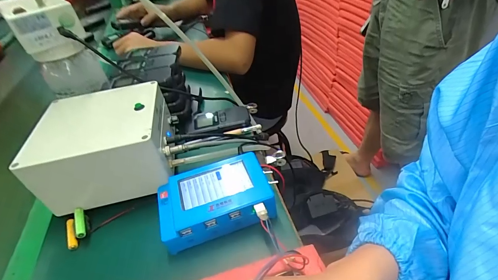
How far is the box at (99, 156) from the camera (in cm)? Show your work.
Opposite edges: (9, 167), (170, 128)
Real size: about 24.5 cm
Size in the image = sqrt((170 - 9)^2 + (167 - 128)^2) = 166 px
Focal length: about 290 px
Distance = focal length * real size / size in the image = 290 * 24.5 / 166 = 42.8 cm
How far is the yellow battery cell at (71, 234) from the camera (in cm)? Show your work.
Opposite edges: (71, 218), (73, 250)
Real size: about 4.1 cm
Size in the image = sqrt((73 - 71)^2 + (250 - 218)^2) = 32 px
Distance = focal length * real size / size in the image = 290 * 4.1 / 32 = 37.2 cm
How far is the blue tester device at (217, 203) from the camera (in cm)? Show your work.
Opposite edges: (159, 224), (270, 184)
Real size: about 15.3 cm
Size in the image = sqrt((270 - 159)^2 + (224 - 184)^2) = 118 px
Distance = focal length * real size / size in the image = 290 * 15.3 / 118 = 37.6 cm
